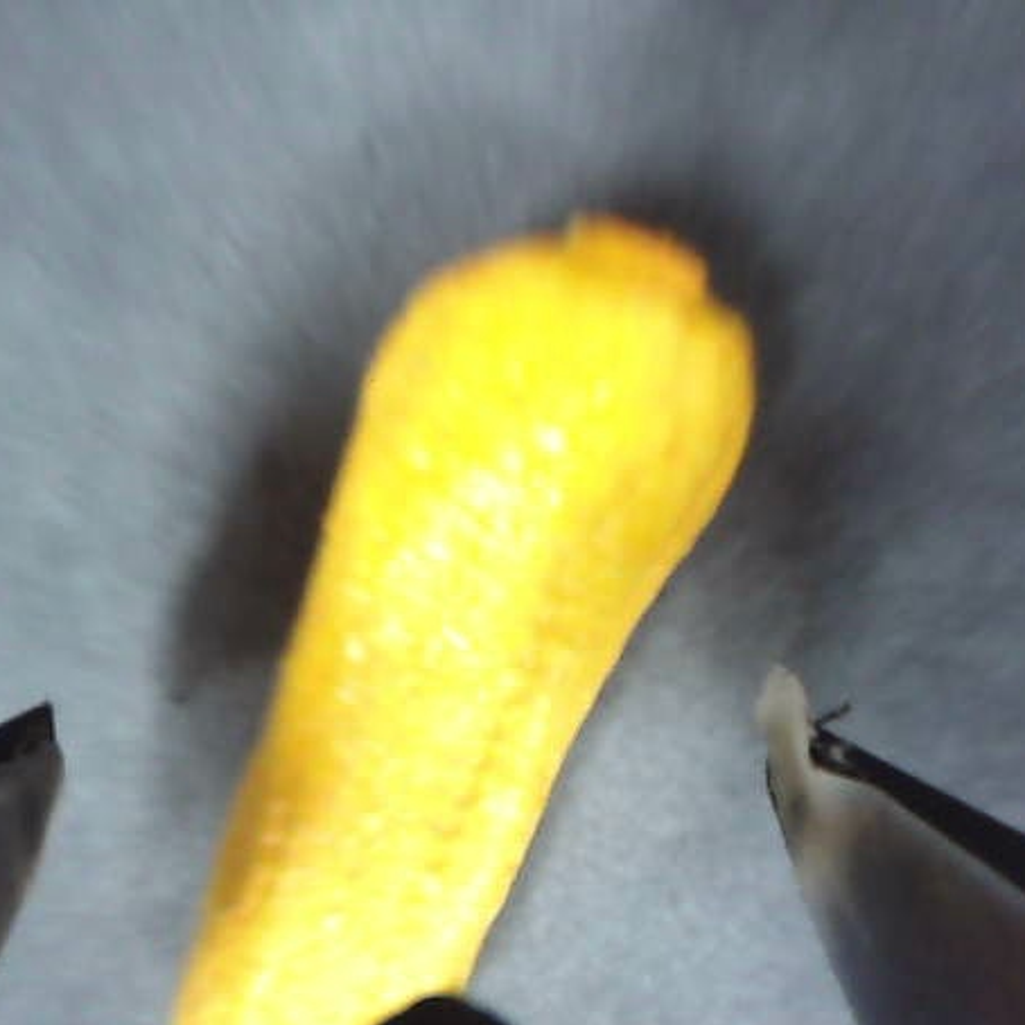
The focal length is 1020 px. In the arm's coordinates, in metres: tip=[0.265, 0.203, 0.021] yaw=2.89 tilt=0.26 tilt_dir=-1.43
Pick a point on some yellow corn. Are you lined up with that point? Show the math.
Yellow corn: at (475, 680)
Going straight down, the gripper lands at: (423, 735)
Error right in the image ≈ 0.007 m
Error up in the image ≈ 0.011 m
Image right, in the arm's axes = (cos(yaw), sin(yaw)) = (cos(2.89), sin(2.89)) = (-0.969, 0.249)
Image up, in the arm's axes = (-sin(yaw), cos(yaw)) = (-0.249, -0.969)
Move = error right × image right + error up × image up = 0.007 × (-0.969, 0.249) + 0.011 × (-0.249, -0.969) = (-0.010, -0.009) m
Goal = tip + move = (0.265, 0.203) + (-0.010, -0.009) = (0.255, 0.194) m
Distance to move = √((-0.010)² + (-0.009)²) = 0.013 m
Lined up (within 0.02 m)? 0.013 < 0.02, so yes
